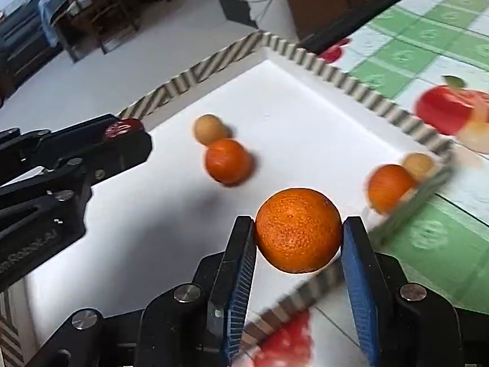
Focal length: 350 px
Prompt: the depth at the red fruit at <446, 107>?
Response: ~26.4 cm

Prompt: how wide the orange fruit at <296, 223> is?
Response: ~2.9 cm

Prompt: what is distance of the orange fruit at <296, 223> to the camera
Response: ~10.9 cm

